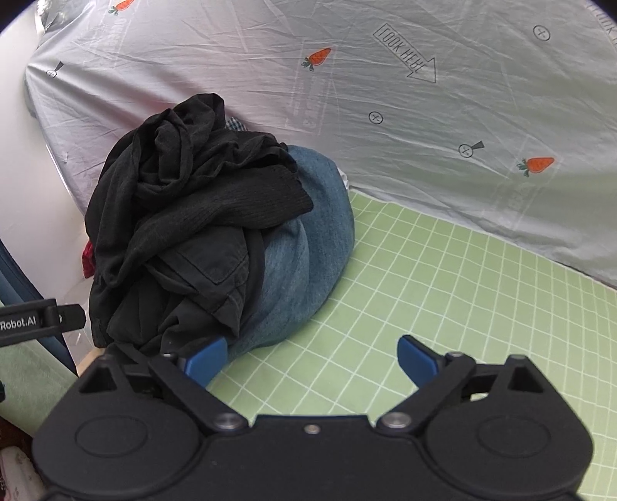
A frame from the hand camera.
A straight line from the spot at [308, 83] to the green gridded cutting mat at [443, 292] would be 18.9 inches long.
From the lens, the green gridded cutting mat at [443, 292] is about 16.8 inches away.
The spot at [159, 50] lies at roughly 15.8 inches from the camera.
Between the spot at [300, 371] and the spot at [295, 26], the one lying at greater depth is the spot at [295, 26].
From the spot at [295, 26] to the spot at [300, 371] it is 24.6 inches.
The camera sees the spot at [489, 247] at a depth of 19.4 inches.
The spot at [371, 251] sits 20.0 inches from the camera.
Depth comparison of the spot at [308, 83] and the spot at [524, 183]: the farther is the spot at [308, 83].
